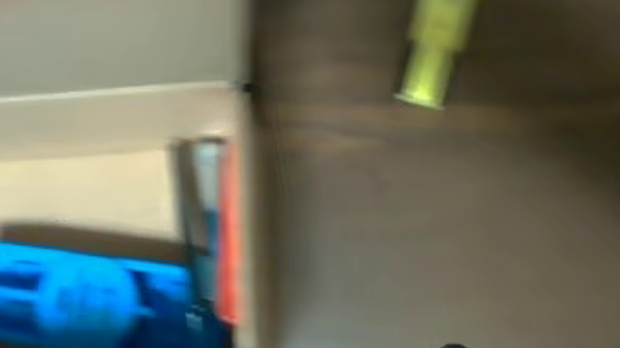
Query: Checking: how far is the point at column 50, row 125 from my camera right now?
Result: 0.286 meters
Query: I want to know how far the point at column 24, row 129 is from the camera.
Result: 0.290 meters
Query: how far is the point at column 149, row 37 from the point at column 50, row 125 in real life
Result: 0.066 meters
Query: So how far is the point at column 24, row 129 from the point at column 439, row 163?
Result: 0.223 meters
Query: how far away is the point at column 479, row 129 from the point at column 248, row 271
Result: 0.175 meters
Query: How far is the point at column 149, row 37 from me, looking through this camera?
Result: 0.282 meters
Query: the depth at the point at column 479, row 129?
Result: 0.346 meters
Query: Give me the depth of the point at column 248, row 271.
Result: 0.237 meters
